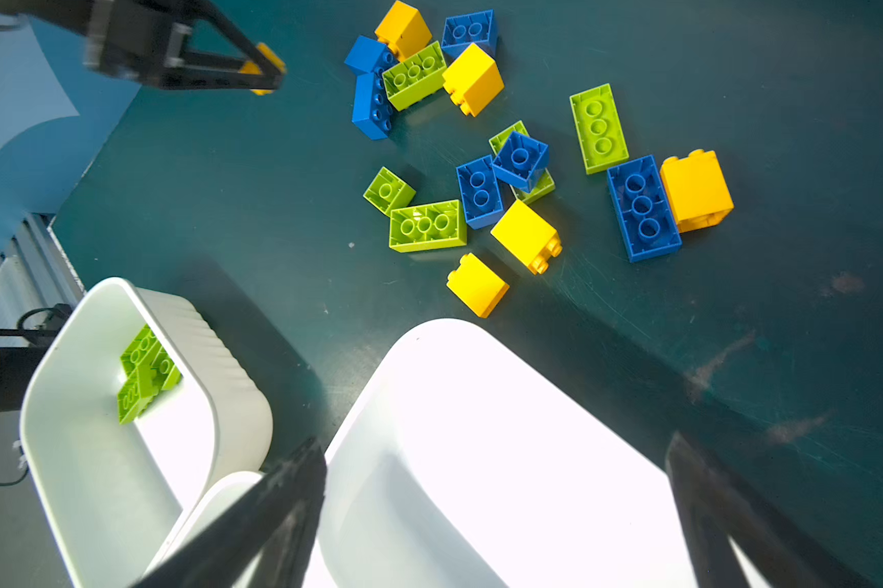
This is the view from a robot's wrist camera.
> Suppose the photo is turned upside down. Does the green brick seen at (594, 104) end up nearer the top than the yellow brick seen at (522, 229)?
no
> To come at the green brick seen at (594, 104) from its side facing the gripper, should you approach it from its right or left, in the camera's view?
left
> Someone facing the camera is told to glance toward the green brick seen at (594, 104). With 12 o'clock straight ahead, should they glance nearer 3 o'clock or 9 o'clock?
9 o'clock
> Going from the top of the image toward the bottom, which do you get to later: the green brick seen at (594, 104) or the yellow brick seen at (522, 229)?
the yellow brick
